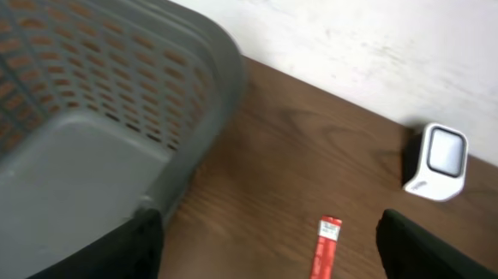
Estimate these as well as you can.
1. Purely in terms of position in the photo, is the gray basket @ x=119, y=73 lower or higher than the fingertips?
The gray basket @ x=119, y=73 is higher in the photo.
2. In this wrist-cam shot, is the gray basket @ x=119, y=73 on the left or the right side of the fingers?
Easy: left.
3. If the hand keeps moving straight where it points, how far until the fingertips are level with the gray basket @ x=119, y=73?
Approximately 0.249 m.
